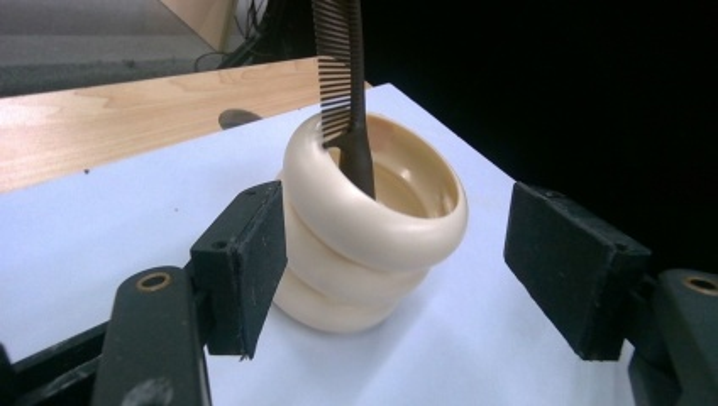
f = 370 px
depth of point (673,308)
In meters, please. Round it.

0.06 meters

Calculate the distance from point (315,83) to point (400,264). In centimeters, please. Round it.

36 centimeters

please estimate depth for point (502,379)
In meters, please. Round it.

0.25 meters

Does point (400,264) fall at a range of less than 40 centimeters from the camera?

yes

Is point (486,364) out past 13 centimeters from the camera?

yes

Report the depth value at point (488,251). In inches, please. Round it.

14 inches

